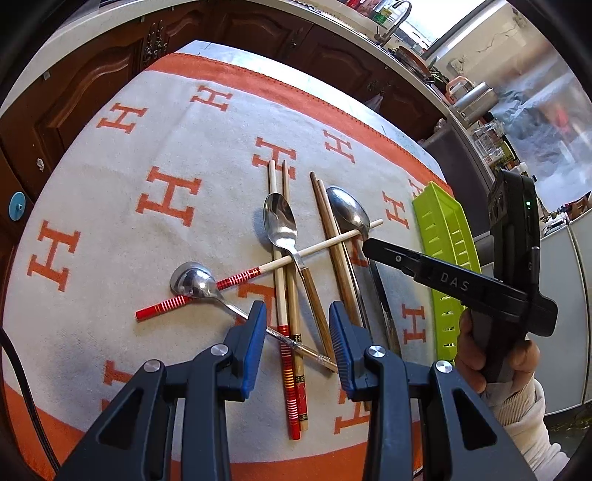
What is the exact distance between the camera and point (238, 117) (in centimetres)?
21.4

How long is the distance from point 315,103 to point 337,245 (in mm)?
246

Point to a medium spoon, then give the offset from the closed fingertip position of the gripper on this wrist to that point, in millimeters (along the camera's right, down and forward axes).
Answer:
[279, 221], offset (-11, -57, 39)

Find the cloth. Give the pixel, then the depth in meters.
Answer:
(147, 229), 0.136 meters

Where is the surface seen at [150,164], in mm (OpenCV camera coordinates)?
(-120, -72, 151)

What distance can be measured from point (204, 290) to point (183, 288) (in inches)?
0.56

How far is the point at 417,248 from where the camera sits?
0.906ft

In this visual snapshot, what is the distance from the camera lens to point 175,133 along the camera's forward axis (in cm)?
17.2

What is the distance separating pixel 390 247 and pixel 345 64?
33.65 inches

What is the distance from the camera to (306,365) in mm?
154

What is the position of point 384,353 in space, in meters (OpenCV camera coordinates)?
(0.034, 0.039, 0.075)

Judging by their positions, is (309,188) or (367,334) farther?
(309,188)

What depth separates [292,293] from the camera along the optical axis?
6.56 inches

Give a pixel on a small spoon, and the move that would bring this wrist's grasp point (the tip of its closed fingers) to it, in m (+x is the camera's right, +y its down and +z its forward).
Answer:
(192, 281), offset (-0.065, -0.016, 0.004)

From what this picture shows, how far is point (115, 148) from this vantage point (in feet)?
0.454

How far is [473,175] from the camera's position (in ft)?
2.116

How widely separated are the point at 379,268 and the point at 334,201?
0.082 m

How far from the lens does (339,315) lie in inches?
4.12

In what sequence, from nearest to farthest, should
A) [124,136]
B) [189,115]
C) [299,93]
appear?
[124,136] < [189,115] < [299,93]

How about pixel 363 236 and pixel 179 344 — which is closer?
pixel 179 344
